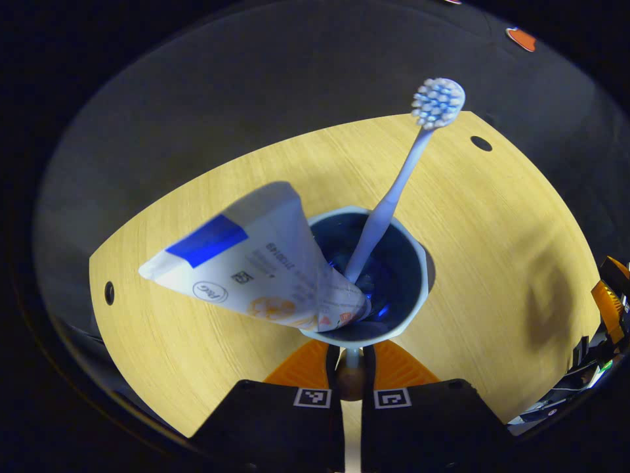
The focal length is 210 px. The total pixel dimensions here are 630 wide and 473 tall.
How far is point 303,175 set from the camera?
0.906ft

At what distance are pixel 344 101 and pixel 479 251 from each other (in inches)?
11.78

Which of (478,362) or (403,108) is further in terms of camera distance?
(403,108)

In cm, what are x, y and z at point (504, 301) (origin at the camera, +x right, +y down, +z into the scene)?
(24.0, 9.8, 17.5)

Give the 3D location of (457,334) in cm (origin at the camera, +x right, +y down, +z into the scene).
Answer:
(15.7, 12.8, 17.3)

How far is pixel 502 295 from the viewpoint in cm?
17.9

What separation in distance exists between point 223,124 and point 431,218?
29.5 centimetres

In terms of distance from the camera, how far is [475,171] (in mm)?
252

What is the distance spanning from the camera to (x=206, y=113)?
7.12 inches

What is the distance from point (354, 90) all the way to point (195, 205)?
293 mm

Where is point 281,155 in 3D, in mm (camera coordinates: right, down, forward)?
(-53, -136, 290)

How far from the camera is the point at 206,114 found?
182 mm

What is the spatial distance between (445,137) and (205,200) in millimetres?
416

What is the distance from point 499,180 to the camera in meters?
0.242

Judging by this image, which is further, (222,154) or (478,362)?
(222,154)

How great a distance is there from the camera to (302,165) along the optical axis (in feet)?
0.926

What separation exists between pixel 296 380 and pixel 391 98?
38.8cm

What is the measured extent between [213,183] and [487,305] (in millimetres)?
423

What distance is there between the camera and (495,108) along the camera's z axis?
0.929 ft

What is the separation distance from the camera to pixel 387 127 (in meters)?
0.298

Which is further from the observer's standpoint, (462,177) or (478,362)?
(462,177)
